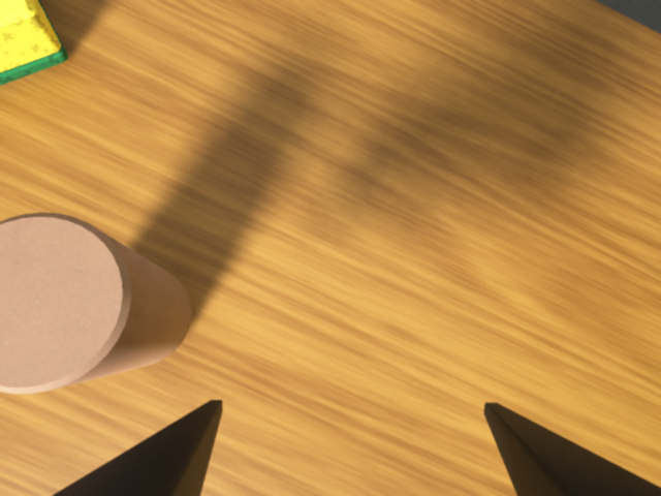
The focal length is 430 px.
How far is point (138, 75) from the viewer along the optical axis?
197mm

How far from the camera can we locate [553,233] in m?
0.211

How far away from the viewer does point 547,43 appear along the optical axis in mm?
233

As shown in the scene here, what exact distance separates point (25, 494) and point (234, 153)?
156mm

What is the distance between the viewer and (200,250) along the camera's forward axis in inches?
7.29

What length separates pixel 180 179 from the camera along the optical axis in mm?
190

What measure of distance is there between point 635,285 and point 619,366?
4.1cm

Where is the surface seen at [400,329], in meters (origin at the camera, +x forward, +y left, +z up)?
(0.191, -0.031, -0.036)

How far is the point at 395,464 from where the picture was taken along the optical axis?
17.9 centimetres

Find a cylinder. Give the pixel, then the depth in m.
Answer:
(80,305), 0.096 m

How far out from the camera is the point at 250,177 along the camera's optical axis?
0.195 m

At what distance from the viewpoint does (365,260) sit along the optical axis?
0.194 m

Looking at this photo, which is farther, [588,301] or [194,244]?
[588,301]

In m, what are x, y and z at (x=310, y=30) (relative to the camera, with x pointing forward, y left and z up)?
(0.214, 0.010, 0.109)

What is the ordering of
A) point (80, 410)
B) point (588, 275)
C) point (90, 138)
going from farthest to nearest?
point (588, 275) → point (90, 138) → point (80, 410)

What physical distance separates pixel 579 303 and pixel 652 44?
0.160 meters

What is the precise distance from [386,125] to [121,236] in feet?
0.431
